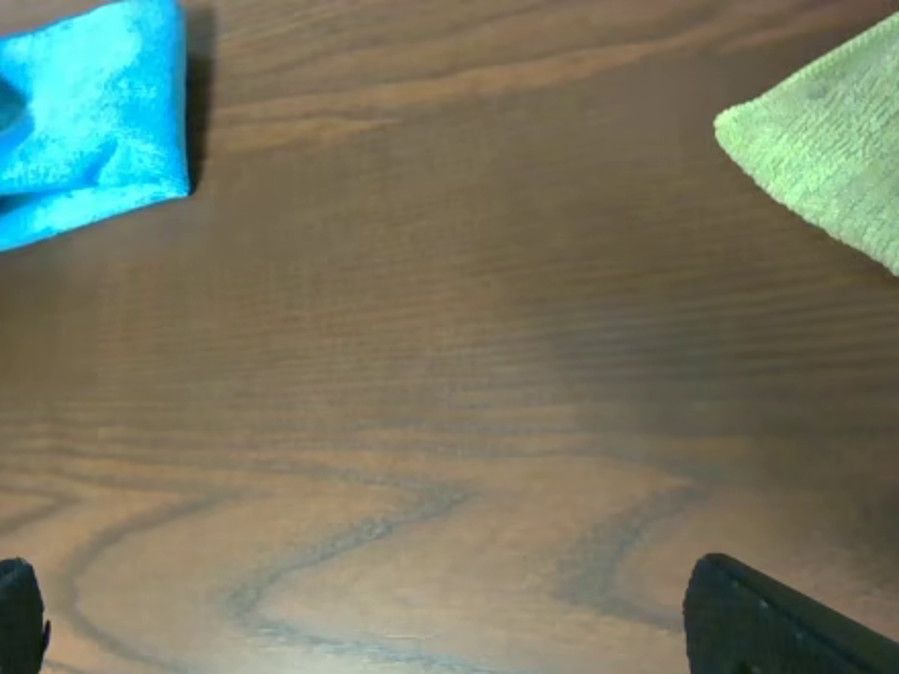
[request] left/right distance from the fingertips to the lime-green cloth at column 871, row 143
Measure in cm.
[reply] right: 17.4
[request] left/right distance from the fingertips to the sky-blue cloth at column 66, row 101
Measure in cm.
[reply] left: 15.5
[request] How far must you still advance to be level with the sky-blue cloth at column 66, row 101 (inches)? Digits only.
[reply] 12.0
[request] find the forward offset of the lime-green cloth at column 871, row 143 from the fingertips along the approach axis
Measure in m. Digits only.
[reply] 0.163
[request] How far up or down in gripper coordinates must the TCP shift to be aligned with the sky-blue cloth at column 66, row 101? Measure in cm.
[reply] up: 5.3
